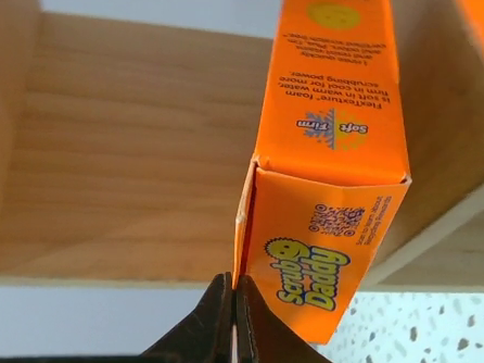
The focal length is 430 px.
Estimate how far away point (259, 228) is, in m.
0.127
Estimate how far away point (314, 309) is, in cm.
15.5
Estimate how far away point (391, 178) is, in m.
0.106
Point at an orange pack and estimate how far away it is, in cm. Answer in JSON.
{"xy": [328, 178], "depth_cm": 10.9}
